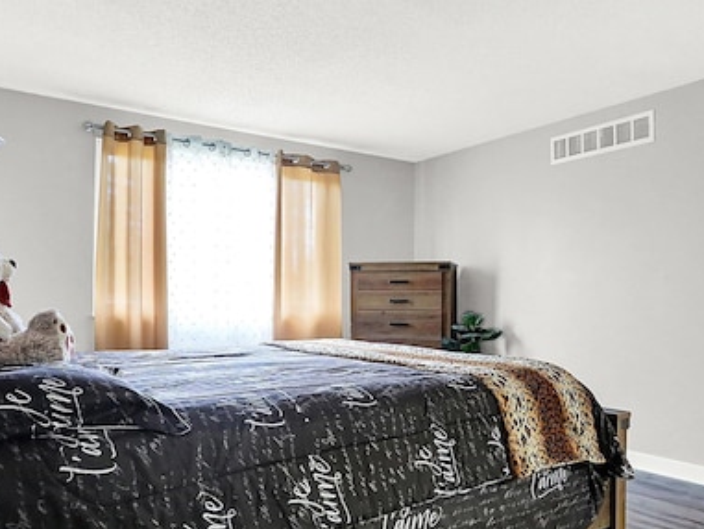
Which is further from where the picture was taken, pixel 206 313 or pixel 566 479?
pixel 206 313

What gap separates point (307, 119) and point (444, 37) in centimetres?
163

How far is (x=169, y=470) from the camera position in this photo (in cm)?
141

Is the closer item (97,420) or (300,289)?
(97,420)

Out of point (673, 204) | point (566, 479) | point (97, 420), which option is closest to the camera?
point (97, 420)

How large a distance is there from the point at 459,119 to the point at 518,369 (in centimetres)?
260

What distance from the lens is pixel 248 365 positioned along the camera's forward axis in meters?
2.38

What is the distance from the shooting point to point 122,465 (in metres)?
1.37

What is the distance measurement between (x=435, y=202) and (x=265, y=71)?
2382 millimetres

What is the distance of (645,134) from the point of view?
361cm

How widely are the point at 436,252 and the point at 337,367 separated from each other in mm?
3284

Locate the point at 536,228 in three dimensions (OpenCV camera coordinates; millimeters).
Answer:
(1394, -272, 4379)

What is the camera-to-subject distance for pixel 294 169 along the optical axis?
4925 millimetres

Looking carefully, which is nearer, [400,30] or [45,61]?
[400,30]

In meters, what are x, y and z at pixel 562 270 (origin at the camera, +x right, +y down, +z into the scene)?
(1.51, 0.04, 4.14)

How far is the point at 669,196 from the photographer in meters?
3.44

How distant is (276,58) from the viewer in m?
3.29

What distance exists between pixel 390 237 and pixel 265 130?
58.7 inches

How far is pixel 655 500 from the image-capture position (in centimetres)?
290

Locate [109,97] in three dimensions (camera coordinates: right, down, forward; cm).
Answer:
(-149, -104, 405)

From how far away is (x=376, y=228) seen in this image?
213 inches

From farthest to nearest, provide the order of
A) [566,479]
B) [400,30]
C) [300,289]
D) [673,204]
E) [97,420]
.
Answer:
[300,289], [673,204], [400,30], [566,479], [97,420]

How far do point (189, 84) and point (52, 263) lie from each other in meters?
1.42
